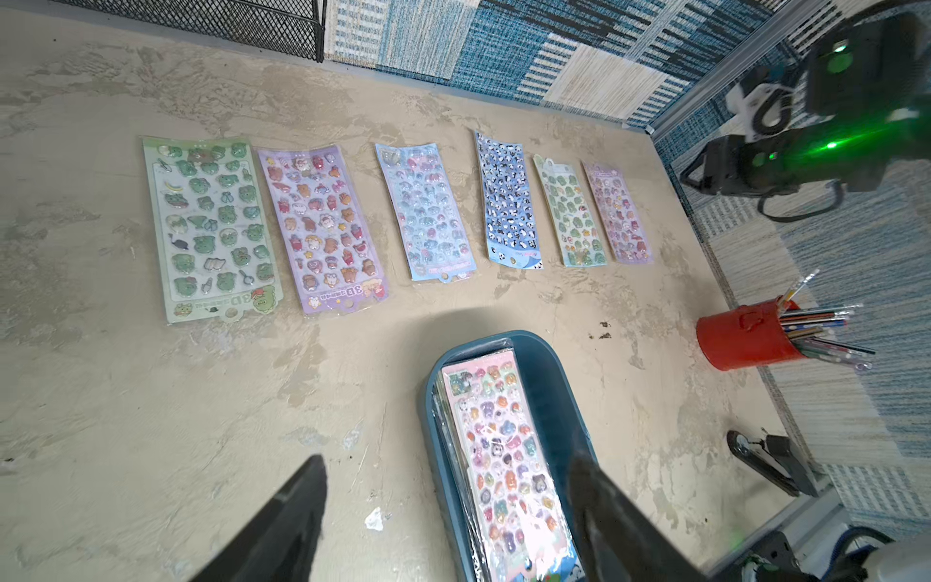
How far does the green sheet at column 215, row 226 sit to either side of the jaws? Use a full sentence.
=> I need to move sideways to line up with the green sheet at column 215, row 226, and the move is 23.7cm to the left.
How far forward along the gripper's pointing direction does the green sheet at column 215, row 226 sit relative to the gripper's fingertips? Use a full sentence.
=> The along-axis distance from the fingertips to the green sheet at column 215, row 226 works out to 25.6cm.
